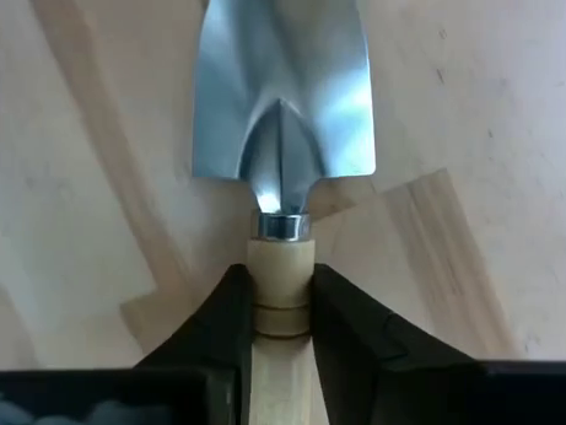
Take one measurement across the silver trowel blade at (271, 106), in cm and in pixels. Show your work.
Physical size: about 4.5 cm
Endpoints: (194, 106), (371, 106)
Size in the image = 371 - 194 = 177 px
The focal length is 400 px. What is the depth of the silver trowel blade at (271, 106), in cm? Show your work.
Distance from the camera = focal length * physical size / size in the image = 400 * 4.5 / 177 = 10.2 cm
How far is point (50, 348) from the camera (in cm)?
11.8
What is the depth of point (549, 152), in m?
0.104
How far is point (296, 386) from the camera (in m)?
0.100
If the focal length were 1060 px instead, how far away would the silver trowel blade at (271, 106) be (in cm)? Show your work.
Distance from the camera = focal length * physical size / size in the image = 1060 * 4.5 / 177 = 26.9 cm
